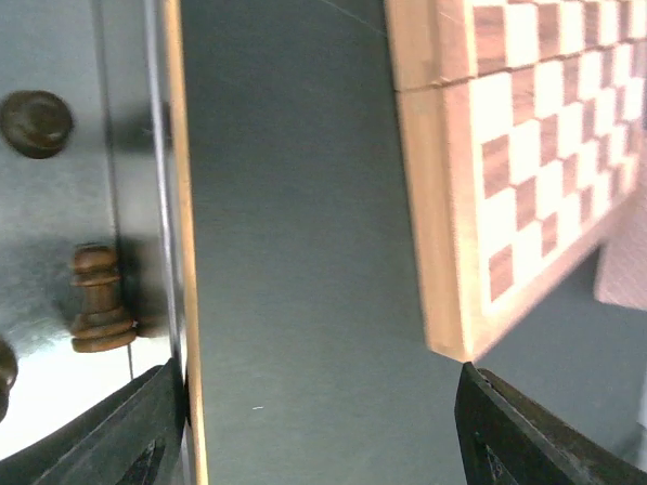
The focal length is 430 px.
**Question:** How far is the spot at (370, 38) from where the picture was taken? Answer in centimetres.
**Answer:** 18.0

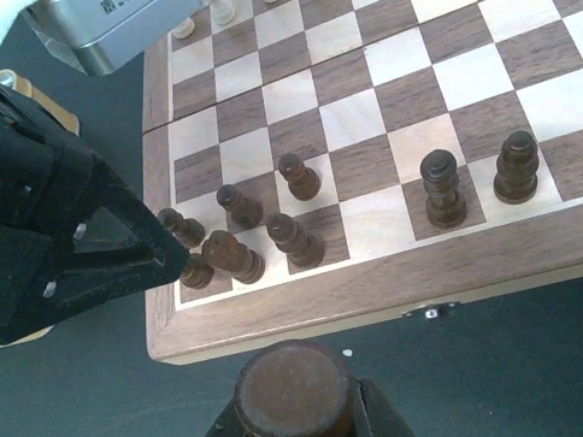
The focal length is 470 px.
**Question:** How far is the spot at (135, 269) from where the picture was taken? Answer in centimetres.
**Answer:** 18.1

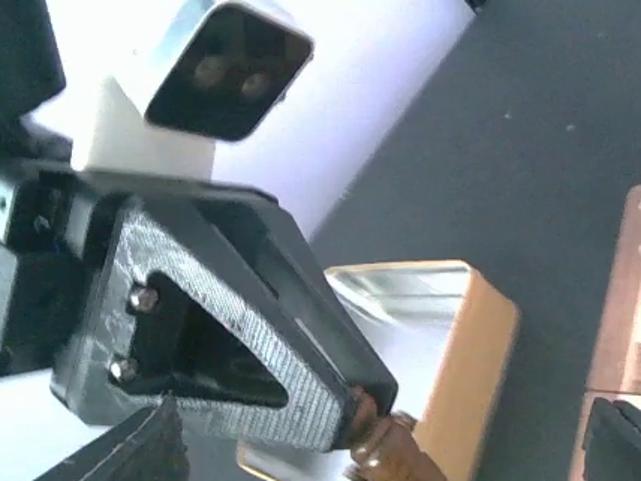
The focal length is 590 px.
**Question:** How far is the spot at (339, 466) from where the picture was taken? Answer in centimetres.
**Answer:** 45.8

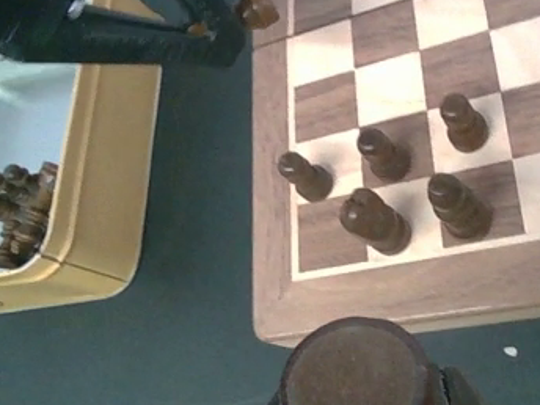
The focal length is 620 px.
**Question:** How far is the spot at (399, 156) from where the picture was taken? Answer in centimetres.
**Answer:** 23.7

